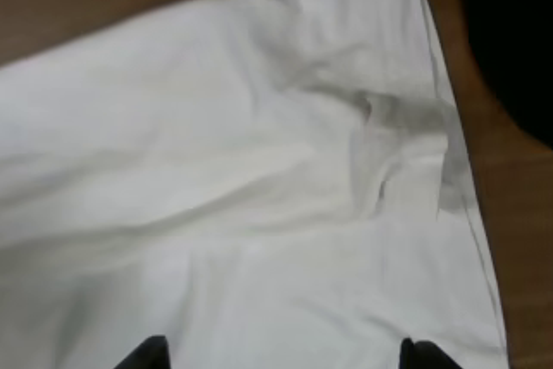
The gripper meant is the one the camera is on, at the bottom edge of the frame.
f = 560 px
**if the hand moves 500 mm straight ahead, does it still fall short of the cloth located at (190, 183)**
No.

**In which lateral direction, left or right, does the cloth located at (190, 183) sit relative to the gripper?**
Left.

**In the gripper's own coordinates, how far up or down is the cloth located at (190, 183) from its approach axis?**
98 mm down.

